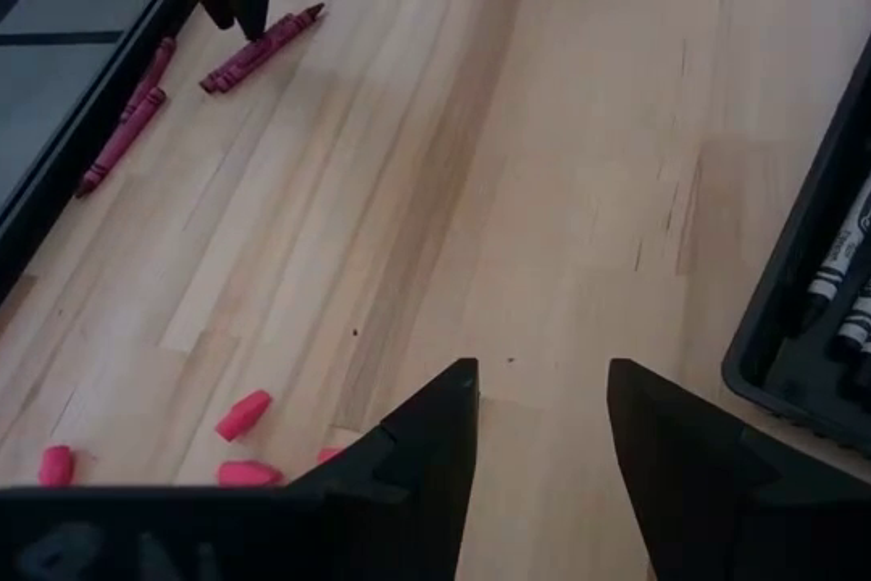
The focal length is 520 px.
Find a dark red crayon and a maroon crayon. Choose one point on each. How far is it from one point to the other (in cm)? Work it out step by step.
Dark red crayon: at (166, 49), depth: about 38.0 cm
Maroon crayon: at (131, 128), depth: about 35.0 cm
Offset across the image: about 6.8 cm
Depth offset = 38.0 - 35.0 = 3.0 cm
Distance = sqrt(offset across the image^2 + depth offset^2) = sqrt(6.8^2 + 3.0^2) = 7.4 cm
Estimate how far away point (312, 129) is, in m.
0.312
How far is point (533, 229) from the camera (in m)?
0.244
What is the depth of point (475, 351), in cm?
22.6
